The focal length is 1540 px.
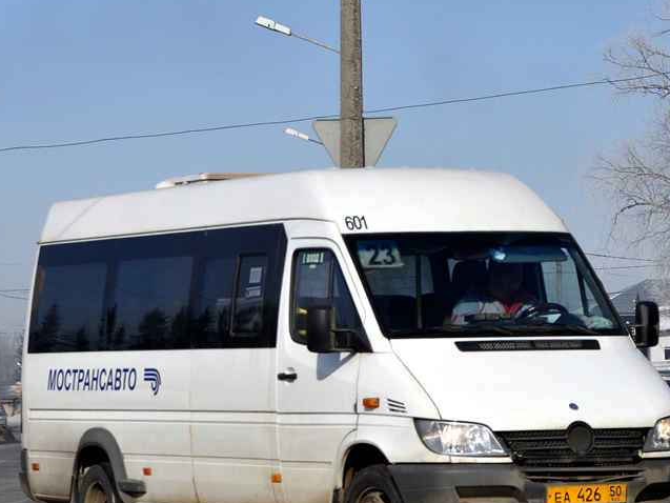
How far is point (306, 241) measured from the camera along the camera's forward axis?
1090cm

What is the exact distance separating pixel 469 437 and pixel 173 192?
4.05m

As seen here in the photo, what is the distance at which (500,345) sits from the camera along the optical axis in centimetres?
991

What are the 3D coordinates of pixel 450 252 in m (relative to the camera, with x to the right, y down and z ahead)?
(0.79, 0.00, 10.53)

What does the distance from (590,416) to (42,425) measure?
5761 millimetres

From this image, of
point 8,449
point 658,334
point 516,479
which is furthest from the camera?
point 8,449

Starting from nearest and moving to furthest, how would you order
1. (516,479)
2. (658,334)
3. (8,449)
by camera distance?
(516,479) < (658,334) < (8,449)

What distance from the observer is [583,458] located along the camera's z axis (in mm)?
9568

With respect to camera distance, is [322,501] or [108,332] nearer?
[322,501]

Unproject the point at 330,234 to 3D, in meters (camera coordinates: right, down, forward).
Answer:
(-0.03, -0.12, 10.71)

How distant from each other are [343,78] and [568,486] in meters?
8.84

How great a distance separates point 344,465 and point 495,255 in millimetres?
1790

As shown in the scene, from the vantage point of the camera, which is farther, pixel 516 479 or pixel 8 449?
pixel 8 449

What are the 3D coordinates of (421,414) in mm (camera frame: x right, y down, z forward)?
(539, 1016, 9594)

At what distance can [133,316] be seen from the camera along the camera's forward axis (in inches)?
496

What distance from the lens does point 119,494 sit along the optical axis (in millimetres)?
12469

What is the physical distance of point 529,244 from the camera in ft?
35.6

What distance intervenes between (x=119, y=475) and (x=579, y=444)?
436cm

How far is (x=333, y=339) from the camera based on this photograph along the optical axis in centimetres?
1017

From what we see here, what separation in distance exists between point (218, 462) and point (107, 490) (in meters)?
1.58

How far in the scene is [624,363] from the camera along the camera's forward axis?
10.2 m

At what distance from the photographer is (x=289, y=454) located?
424 inches

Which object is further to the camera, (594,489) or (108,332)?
(108,332)
